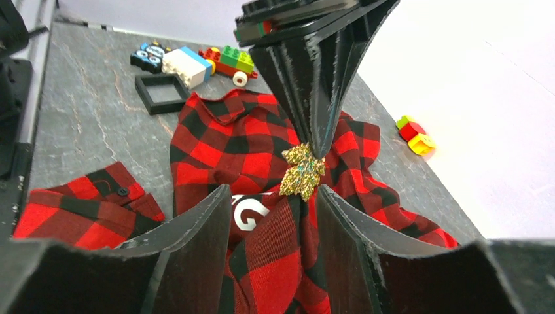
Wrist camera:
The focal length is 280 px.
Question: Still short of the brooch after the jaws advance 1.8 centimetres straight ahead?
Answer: Yep

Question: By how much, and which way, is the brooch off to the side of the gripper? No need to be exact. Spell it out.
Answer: Two centimetres right

